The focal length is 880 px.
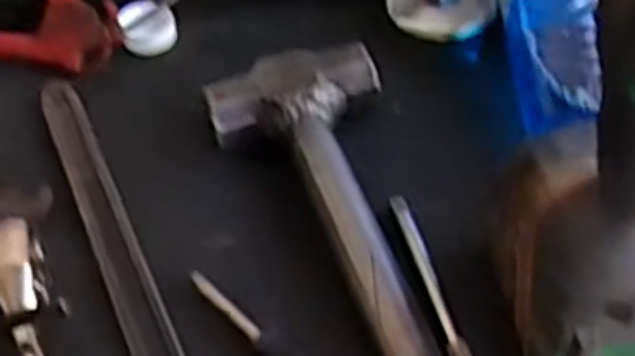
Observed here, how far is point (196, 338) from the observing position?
0.481 meters

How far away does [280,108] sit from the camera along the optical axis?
0.543 metres

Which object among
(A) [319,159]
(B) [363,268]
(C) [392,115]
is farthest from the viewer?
(C) [392,115]

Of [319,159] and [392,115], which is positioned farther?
[392,115]

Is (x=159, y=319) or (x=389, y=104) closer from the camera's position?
(x=159, y=319)

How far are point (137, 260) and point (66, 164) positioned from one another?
0.091 metres

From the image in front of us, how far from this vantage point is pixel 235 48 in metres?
0.649

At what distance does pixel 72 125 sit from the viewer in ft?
1.928

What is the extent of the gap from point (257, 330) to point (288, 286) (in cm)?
4.8

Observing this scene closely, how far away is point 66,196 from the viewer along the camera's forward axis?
54.9 centimetres

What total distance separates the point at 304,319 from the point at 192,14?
0.267 meters

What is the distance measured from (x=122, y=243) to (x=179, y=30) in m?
0.193

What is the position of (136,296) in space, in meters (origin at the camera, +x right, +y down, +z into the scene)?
(-0.102, 0.067, 0.499)

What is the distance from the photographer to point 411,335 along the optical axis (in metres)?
0.441

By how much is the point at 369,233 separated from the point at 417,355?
0.080 meters

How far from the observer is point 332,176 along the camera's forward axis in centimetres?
51.5

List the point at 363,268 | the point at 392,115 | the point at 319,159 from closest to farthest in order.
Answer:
the point at 363,268 → the point at 319,159 → the point at 392,115

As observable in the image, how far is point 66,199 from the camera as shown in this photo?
548 mm

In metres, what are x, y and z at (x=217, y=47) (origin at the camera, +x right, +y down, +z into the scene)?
(-0.073, -0.095, 0.650)

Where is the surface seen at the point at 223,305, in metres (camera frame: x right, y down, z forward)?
(-0.051, 0.070, 0.481)

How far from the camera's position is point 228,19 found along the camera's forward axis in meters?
0.650

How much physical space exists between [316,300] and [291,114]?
11.7cm

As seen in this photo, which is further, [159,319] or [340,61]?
[340,61]
